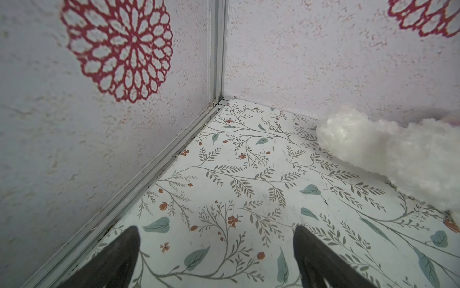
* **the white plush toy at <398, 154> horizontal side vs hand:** right
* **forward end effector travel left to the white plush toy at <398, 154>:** 77 mm
